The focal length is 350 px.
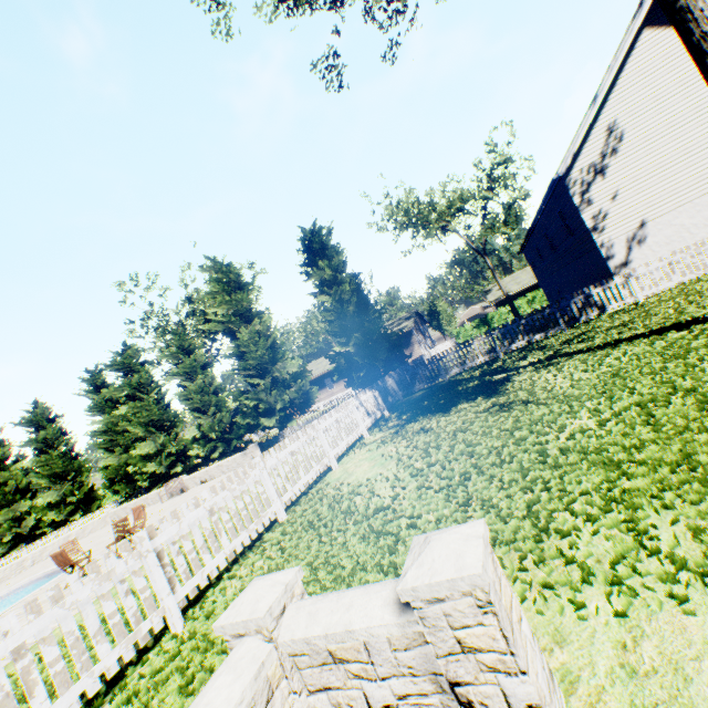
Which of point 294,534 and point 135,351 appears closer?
point 294,534

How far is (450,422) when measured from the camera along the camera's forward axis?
8.34 metres

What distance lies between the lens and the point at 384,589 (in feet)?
6.66

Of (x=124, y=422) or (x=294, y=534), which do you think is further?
(x=124, y=422)

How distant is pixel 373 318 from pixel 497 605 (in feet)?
68.3

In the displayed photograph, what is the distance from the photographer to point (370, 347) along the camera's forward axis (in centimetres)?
2155

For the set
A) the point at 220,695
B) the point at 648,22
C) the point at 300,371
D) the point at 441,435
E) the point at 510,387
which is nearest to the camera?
the point at 220,695

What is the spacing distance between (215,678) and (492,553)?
1.69 metres

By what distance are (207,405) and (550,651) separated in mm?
25670

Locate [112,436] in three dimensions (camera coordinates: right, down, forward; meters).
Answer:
(-19.55, 6.66, 28.62)

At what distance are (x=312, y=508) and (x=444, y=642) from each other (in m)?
5.71

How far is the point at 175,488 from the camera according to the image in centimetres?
2277

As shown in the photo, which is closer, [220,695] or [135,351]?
[220,695]

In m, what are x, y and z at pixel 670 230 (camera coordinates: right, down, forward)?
(12.33, -4.80, 13.77)

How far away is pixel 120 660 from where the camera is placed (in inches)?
187

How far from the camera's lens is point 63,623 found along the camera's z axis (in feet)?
12.8

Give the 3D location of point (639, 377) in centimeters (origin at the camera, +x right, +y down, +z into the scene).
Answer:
(456, 38, 564)

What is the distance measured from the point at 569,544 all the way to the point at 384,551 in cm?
210

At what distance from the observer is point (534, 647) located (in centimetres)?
189

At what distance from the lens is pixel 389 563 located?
3.82 m

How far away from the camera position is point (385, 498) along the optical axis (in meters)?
5.92

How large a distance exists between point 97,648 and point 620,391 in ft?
25.7

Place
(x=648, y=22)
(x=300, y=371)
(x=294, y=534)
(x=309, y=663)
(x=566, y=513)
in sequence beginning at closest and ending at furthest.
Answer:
(x=309, y=663), (x=566, y=513), (x=294, y=534), (x=648, y=22), (x=300, y=371)
